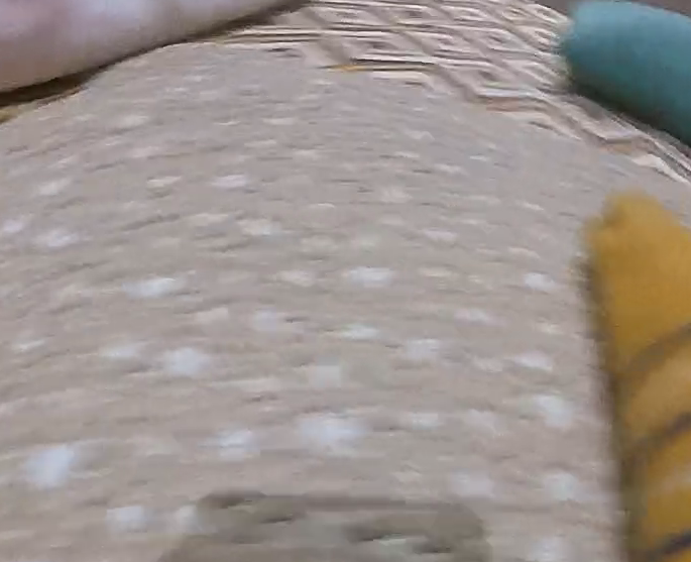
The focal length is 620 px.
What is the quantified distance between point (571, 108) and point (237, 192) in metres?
0.455

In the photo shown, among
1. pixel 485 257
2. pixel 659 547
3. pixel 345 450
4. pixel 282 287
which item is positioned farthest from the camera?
pixel 485 257

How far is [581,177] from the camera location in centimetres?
46.2

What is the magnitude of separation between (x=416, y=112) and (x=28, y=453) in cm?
38.7

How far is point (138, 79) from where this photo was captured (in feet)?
1.419

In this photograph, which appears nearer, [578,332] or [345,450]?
[345,450]

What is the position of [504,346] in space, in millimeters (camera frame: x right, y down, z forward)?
(70, 28, 266)

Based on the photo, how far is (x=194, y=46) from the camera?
50.7 centimetres

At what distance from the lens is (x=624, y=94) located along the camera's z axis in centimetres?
68.2

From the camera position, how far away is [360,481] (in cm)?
19.4

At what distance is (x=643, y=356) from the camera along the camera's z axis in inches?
8.93

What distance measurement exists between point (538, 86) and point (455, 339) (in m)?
0.525

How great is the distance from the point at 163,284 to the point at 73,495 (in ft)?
0.344

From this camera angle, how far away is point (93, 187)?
0.983ft

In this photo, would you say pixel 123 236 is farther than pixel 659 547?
Yes

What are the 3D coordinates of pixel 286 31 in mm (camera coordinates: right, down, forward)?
(-68, -268, 627)

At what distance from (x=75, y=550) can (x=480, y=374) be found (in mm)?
167

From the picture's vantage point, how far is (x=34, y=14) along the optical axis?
357 mm

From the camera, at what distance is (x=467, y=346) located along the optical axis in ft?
0.854

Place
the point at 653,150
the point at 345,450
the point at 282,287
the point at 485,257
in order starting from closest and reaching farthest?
the point at 345,450, the point at 282,287, the point at 485,257, the point at 653,150

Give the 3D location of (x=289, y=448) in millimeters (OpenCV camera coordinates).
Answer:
(-19, 54, 199)

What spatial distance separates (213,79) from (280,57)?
93 millimetres

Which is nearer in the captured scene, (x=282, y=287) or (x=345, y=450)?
(x=345, y=450)
